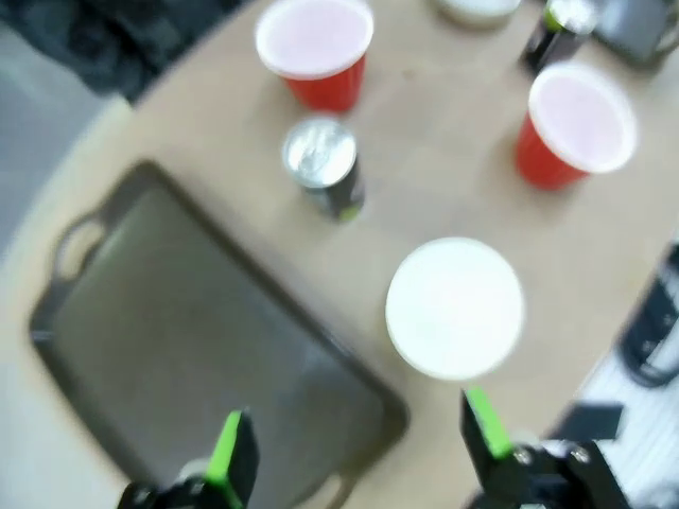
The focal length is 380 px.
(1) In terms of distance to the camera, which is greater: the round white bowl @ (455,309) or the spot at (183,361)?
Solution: spot at (183,361)
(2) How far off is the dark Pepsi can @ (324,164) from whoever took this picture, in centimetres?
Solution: 25
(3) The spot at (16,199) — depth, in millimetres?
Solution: 1330
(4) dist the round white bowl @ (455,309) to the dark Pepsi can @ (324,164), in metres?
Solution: 0.16
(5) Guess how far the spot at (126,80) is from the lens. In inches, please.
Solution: 18
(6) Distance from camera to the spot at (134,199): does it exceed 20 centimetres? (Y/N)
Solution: Y
